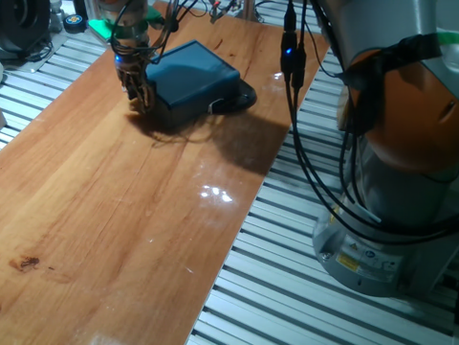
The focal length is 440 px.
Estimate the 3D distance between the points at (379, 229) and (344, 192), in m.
0.079
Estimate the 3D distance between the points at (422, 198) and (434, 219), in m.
0.040
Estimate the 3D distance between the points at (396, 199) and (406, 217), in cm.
2.9
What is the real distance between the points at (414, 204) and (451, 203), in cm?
6.2
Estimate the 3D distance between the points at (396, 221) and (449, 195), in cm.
8.6
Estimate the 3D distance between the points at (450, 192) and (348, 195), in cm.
14.2
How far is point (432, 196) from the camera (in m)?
0.648
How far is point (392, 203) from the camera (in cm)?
66.0
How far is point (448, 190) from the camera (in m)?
0.648
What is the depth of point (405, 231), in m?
0.662
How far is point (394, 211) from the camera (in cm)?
65.8
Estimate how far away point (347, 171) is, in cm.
73.2
